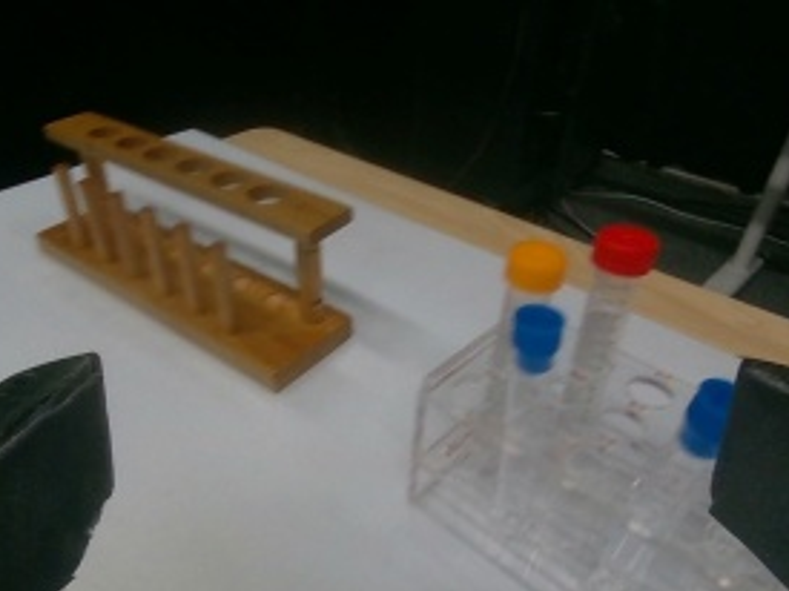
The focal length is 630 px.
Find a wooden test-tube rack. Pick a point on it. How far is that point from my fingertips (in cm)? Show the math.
Where the fingertips would meet: pixel (395, 379), depth ≈ 11.2 cm
Wooden test-tube rack: pixel (259, 322), depth ≈ 36.5 cm
Ahead = object depth - fingertip depth = 36.5 - 11.2 = 25.3 cm
Right of the fingertips ≈ -5.9 cm
Down from the fingertips ≈ -1.8 cm
Distance = √(ahead² + right² + down²) = √(25.3² + (-5.9)² + (-1.8)²) = 26.0 cm
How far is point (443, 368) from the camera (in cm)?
24.1
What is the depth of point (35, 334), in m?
0.380
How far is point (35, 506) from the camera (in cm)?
6.9
